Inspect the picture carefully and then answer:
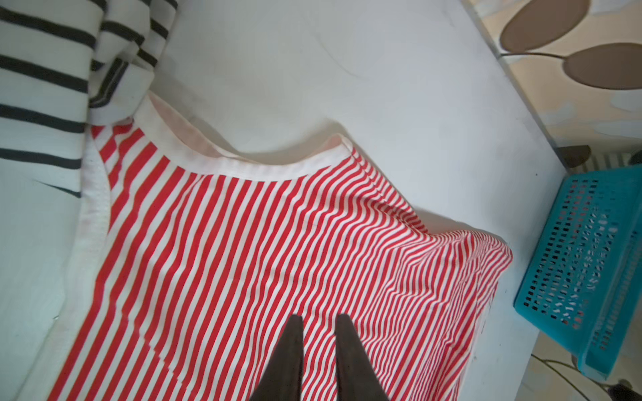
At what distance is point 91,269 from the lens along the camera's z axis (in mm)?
146

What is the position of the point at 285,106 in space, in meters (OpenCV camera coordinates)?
(-0.028, -0.072, 0.185)

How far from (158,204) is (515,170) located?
482 millimetres

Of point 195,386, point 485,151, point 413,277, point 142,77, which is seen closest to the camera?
point 142,77

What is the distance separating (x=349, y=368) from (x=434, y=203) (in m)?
0.27

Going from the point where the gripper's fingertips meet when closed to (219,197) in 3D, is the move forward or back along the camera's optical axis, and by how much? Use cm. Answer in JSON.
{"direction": "forward", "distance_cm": 7.9}

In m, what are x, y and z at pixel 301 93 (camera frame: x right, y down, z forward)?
(-0.015, -0.084, 0.189)

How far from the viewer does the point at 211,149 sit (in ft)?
0.54

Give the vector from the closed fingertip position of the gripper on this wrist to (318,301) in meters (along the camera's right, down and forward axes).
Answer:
(-0.001, 0.046, 0.135)

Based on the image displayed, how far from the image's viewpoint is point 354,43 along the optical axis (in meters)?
0.20

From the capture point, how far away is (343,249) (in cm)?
23.2

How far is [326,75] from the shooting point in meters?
0.20

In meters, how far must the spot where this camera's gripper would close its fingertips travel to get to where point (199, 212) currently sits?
0.12

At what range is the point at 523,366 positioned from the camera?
0.52m

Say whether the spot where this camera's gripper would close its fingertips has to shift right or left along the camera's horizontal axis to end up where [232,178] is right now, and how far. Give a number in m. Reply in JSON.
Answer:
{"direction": "left", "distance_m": 0.068}

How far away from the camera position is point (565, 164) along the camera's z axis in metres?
0.46

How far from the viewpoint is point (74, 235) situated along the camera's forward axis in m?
0.14

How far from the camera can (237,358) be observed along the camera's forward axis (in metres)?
0.20

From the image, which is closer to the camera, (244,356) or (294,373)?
(294,373)

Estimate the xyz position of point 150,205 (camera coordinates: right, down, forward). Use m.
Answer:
(-0.116, 0.004, 0.154)

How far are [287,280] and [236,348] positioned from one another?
0.07 meters

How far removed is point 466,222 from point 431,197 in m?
0.09

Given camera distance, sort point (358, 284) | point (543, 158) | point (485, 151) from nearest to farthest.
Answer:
point (358, 284) < point (485, 151) < point (543, 158)

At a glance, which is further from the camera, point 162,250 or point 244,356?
point 244,356

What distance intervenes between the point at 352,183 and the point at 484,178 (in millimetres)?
236

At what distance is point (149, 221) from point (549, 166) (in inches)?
23.96

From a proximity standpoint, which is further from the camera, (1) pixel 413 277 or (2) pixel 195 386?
(1) pixel 413 277
